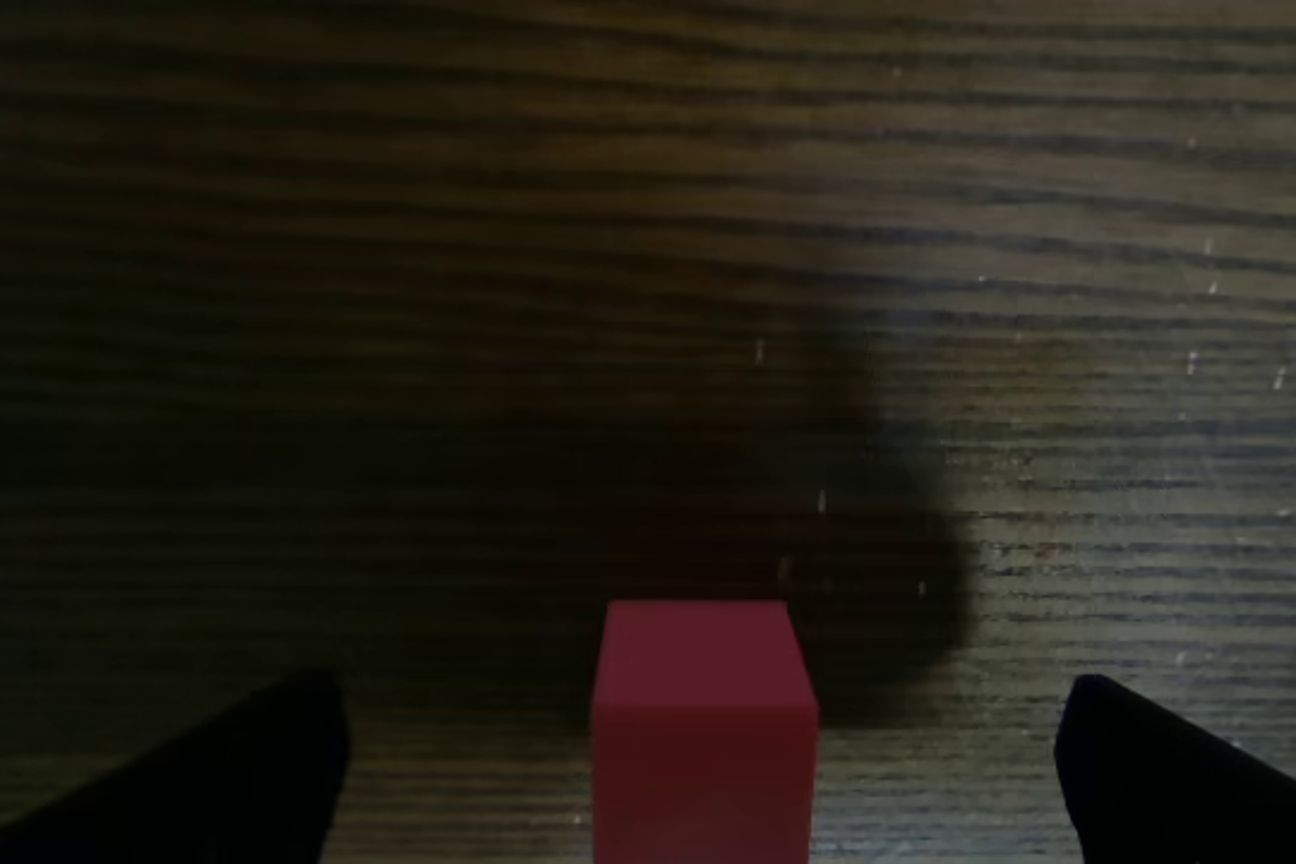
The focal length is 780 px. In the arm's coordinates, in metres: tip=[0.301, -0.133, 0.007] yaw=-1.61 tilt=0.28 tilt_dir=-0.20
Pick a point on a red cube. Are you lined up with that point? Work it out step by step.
Red cube: at (702, 692)
Spot straight below the gripper: (697, 720)
Error right in the picture ≈ 0.000 m
Error up in the picture ≈ 0.008 m
Picture right, in the arm's axes = (cos(yaw), sin(yaw)) = (cos(-1.61), sin(-1.61)) = (-0.039, -0.999)
Picture up, in the arm's axes = (-sin(yaw), cos(yaw)) = (0.999, -0.039)
Move = error right × picture right + error up × picture up = 0.000 × (-0.039, -0.999) + 0.008 × (0.999, -0.039) = (0.008, 0.000) m
Target = tip + move = (0.301, -0.133) + (0.008, 0.000) = (0.309, -0.133) m
Length of the move = √(0.008² + 0.000²) = 0.008 m
Lined up (within 0.02 m)? 0.008 < 0.02, so yes
